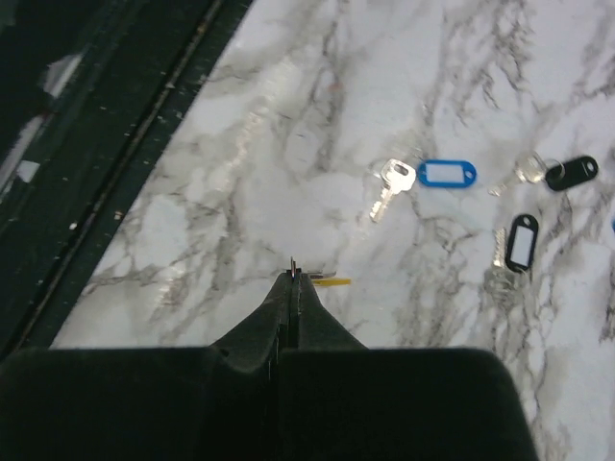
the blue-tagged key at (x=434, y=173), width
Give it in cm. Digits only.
2.2
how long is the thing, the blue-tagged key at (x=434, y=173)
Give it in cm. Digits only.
4.9
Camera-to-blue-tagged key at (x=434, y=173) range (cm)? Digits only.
29.8
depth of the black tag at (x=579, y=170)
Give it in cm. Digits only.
30.4
